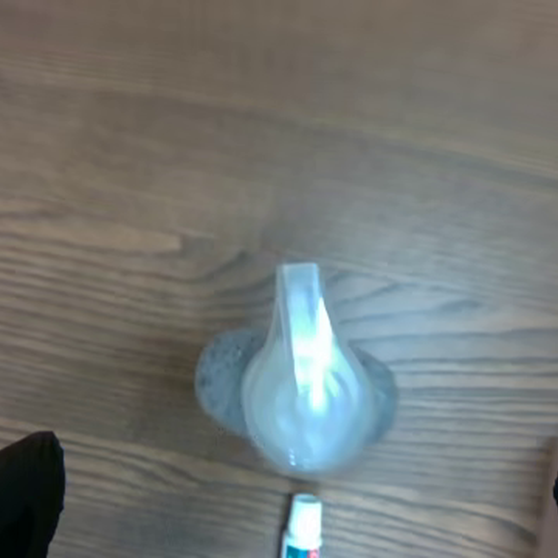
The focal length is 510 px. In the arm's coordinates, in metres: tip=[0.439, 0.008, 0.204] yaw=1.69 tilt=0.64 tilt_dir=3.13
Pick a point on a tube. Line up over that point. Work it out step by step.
Tube: pixel (304, 529)
Going straight down, the gripper lands at: (290, 419)
Offset right in the picture ≈ 0.015 m
Offset up in the picture ≈ -0.067 m
Picture right, in the arm's axes = (cos(yaw), sin(yaw)) = (cos(1.69), sin(1.69)) = (-0.119, 0.993)
Picture up, in the arm's axes = (-sin(yaw), cos(yaw)) = (-0.993, -0.119)
Move = offset right × picture right + offset up × picture up = 0.015 × (-0.119, 0.993) + (-0.067) × (-0.993, -0.119) = (0.065, 0.023) m
Target = tip + move = (0.439, 0.008) + (0.065, 0.023) = (0.504, 0.031) m
Distance to move = √(0.065² + 0.023²) = 0.069 m
Lined up already (within 0.02 m)? 0.069 ≥ 0.02, so no
